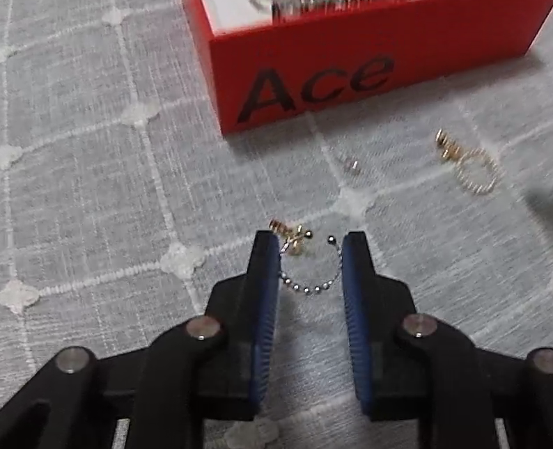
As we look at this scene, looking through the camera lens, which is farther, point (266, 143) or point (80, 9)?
point (80, 9)

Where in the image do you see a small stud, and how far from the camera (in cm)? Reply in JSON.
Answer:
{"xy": [351, 165], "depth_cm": 17.7}

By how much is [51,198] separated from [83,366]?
118 mm

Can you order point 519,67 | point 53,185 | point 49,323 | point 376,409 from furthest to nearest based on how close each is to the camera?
point 519,67
point 53,185
point 49,323
point 376,409

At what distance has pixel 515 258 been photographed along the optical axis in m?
0.161

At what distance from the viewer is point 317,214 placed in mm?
169

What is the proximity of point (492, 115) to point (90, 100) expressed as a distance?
19.5 centimetres

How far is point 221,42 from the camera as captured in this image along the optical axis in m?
0.129

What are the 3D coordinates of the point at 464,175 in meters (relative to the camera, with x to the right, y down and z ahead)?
(0.082, -0.020, 0.175)

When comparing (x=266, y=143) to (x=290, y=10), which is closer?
(x=290, y=10)

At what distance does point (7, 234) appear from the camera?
16.1cm

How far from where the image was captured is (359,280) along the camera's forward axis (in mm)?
100

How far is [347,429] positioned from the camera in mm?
139

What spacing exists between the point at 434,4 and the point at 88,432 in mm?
171

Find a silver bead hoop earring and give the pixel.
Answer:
(309, 283)

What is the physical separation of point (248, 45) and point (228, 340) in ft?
0.315

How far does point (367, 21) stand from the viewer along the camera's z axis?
14.1 centimetres

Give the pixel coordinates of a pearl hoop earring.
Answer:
(473, 170)

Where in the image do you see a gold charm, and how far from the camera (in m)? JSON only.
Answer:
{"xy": [292, 240], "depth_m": 0.165}

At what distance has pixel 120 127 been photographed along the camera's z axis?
18.1 cm

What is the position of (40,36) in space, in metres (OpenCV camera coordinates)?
(-0.137, -0.099, 0.200)
